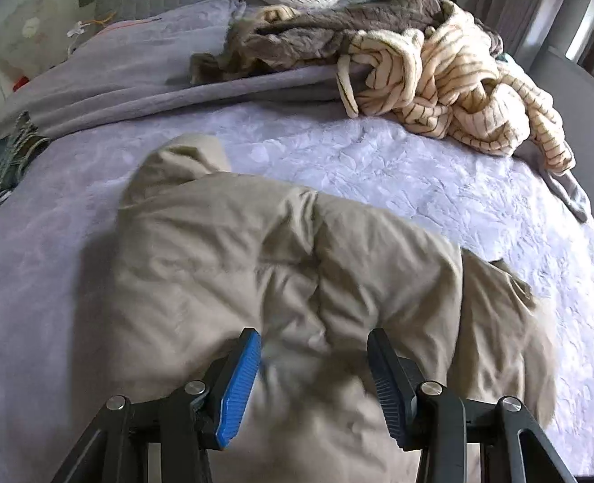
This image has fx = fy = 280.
> Would you say the spot at pixel (289, 28) is behind the spot at pixel (329, 233), depth-wise, from the camera's view?
Yep.
> Which is nearer to the camera, would you say: the spot at pixel (354, 420) or the spot at pixel (239, 255)?
spot at pixel (354, 420)
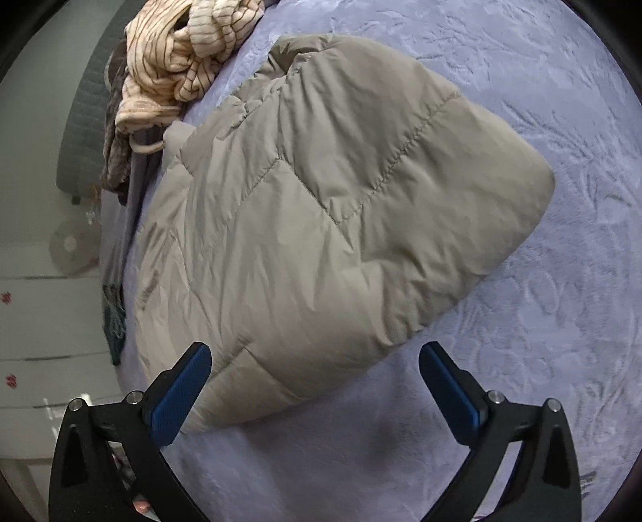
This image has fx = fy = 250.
> Would you say the spot at pixel (159, 395) is behind the spot at pixel (450, 354), depth-wise, from the camera's view?
Nope.
> Which is nearer to the camera, would you say: the spot at pixel (471, 92) or the spot at pixel (186, 103)?
spot at pixel (471, 92)
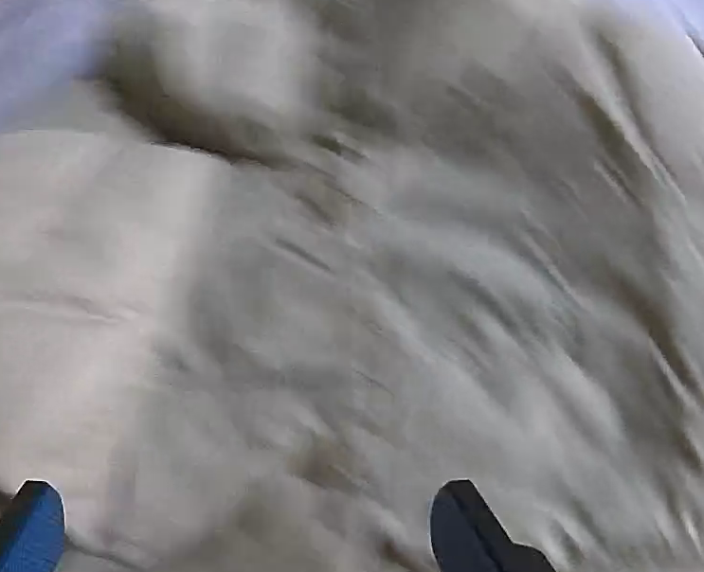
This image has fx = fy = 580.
> Which is nearer to the camera, would you say: the spot at pixel (129, 378) or the spot at pixel (551, 2)?
spot at pixel (129, 378)
